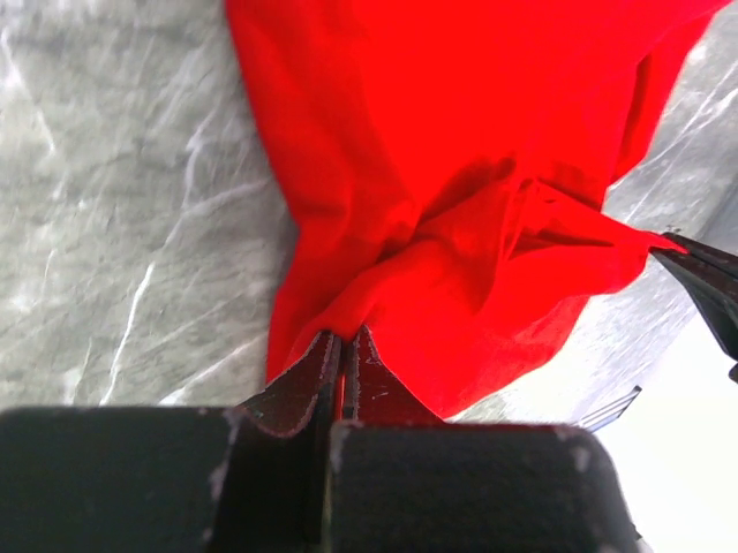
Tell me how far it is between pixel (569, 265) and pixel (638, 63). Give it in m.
It comes to 0.086 m.
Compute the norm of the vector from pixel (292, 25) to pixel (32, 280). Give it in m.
roughly 0.107 m
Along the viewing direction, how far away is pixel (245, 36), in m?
That's 0.122 m.
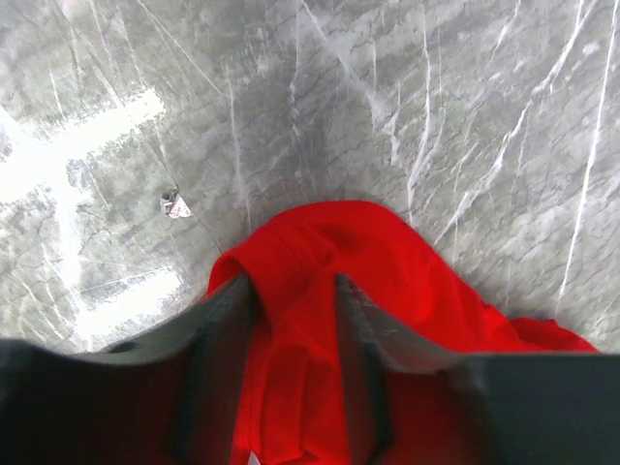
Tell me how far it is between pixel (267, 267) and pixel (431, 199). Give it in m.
It comes to 0.092 m.
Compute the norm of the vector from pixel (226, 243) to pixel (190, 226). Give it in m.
roughly 0.017 m
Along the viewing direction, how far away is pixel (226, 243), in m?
That's 0.166 m.
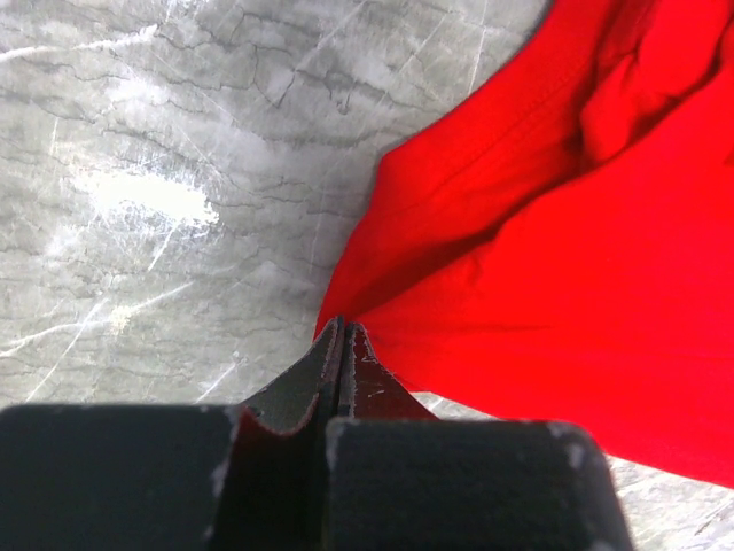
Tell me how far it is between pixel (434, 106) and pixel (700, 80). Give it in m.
It comes to 0.092 m.
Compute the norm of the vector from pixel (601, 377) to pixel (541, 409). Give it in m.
roughly 0.032 m
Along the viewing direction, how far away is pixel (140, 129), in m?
That's 0.135 m.
